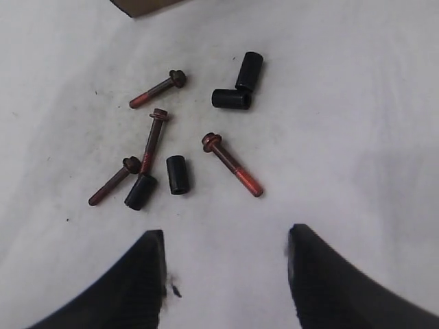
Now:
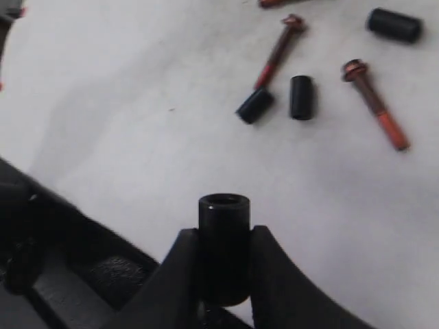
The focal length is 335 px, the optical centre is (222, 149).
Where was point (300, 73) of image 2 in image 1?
[172, 154]
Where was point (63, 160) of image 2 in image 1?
out of view
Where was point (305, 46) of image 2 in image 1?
[173, 131]
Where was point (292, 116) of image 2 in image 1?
[173, 193]
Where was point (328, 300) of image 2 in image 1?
on the gripper
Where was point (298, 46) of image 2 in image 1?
[167, 132]
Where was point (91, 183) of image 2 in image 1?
out of view
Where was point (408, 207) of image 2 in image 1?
[278, 244]
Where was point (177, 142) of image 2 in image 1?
[78, 248]
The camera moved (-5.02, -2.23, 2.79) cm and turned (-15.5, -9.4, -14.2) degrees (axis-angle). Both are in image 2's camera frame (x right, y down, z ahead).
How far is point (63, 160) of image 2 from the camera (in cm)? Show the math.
Match in image 1: out of view, so can't triangulate
Depth by eye ≈ 47.0 cm
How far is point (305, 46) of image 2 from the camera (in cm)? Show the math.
Match in image 1: (173, 131)
Lens distortion: small
With the camera's turn undone = (173, 131) rotated by (15.5, 9.4, 14.2) degrees = (245, 32)
Shift in x = 245 - 305 = -60 px
Pixels from centre = 245 - 222 = 23 px
Depth = (focal length * move right - pixels from centre * move ahead) / shift = (335 * (-5.02) - 23 * 2.79) / (-60) = (-1681.7 - 64.17) / (-60) = -1745.87 / (-60) = 29.1 cm
